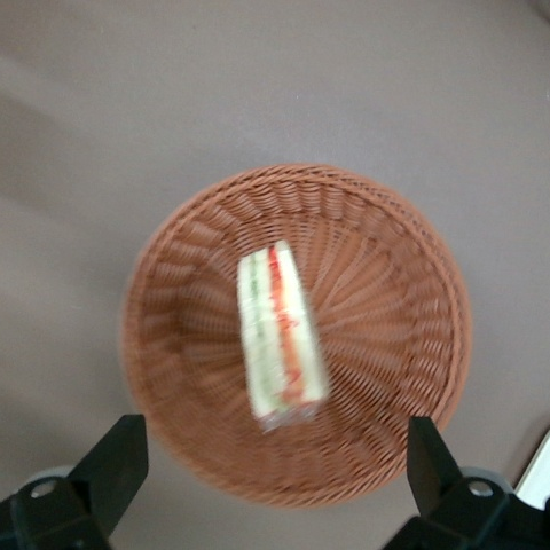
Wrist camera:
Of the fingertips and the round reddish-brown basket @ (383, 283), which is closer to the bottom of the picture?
The fingertips.

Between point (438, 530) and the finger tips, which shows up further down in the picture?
Point (438, 530).

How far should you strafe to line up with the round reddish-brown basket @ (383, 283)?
7.8cm to the right.

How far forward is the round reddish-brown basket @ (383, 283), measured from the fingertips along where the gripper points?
25.2cm.

